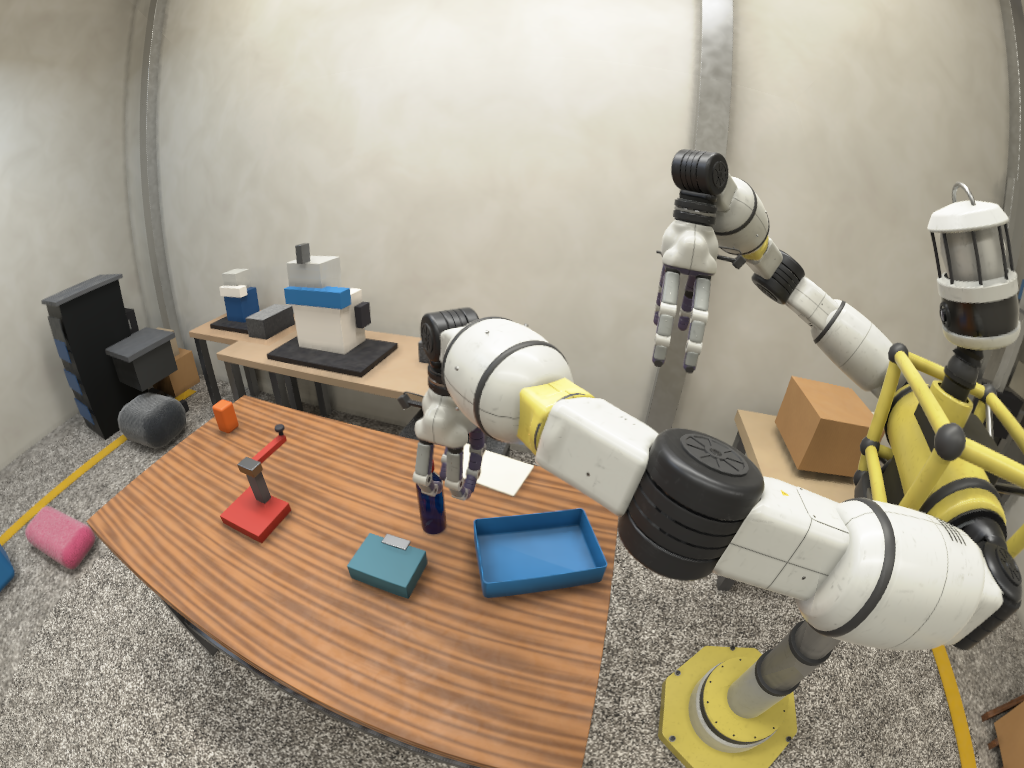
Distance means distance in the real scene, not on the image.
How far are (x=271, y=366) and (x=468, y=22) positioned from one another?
1934 millimetres

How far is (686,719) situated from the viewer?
3.404ft

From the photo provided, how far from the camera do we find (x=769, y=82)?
126.1 centimetres

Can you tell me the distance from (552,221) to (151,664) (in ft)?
8.768

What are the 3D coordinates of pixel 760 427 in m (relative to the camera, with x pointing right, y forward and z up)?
(1.147, 1.687, -0.201)

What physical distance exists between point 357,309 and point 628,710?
203.5cm

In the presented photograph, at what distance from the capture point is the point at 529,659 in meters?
0.656

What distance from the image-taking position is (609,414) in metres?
0.428

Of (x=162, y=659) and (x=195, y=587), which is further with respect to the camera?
(x=162, y=659)

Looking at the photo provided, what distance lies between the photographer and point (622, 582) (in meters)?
1.665

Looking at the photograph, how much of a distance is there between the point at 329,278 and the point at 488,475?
130.6cm

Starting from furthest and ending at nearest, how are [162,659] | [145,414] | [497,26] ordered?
[145,414] → [497,26] → [162,659]

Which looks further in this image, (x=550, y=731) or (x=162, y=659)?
(x=162, y=659)

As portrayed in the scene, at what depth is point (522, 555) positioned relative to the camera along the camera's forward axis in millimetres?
881

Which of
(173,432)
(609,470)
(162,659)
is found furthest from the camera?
(173,432)

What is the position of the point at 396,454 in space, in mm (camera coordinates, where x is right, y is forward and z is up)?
(-338, 1178, -206)

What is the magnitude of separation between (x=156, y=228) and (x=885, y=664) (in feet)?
18.127

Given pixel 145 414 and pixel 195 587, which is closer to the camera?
pixel 195 587

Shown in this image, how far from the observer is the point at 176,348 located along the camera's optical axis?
2728mm

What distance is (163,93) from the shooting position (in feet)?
6.243

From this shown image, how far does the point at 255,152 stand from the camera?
2.008 meters

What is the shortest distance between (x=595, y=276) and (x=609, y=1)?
1.359 metres

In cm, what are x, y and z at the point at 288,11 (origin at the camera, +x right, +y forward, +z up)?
(-133.7, 152.5, 222.8)
